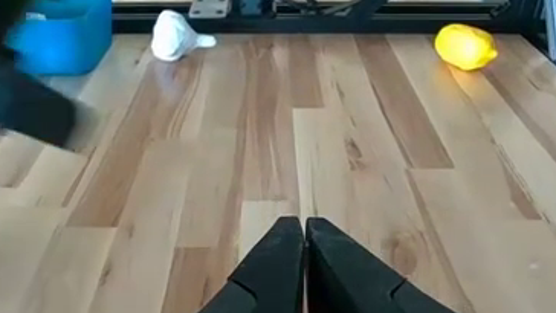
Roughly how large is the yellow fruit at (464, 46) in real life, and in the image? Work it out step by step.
True span ≈ 6.8 cm
Endpoints: (435, 37), (495, 57)
Apparent span = √((495 - 435)² + (57 - 37)²) = 63 px
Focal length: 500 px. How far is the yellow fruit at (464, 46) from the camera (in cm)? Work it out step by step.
Distance from the camera = focal length × true span / apparent span = 500 × 6.8 / 63 = 54.0 cm
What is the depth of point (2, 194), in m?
0.375
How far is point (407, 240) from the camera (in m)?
0.333
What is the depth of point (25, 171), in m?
0.399
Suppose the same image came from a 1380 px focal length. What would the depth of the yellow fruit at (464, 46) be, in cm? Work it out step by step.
Distance from the camera = focal length × true span / apparent span = 1380 × 6.8 / 63 = 149.0 cm
